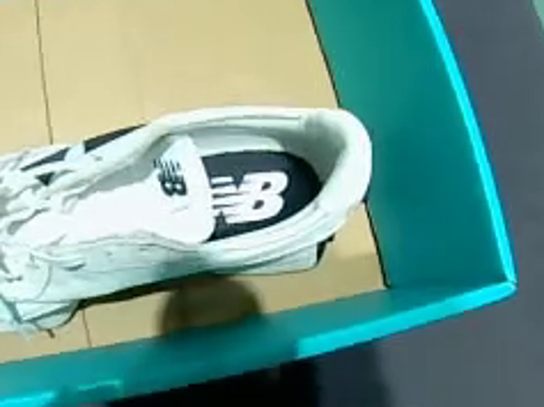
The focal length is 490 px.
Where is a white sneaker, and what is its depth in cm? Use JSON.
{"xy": [24, 237], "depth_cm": 23.1}
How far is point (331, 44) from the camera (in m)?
0.332
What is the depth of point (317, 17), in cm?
34.2
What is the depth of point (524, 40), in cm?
40.1
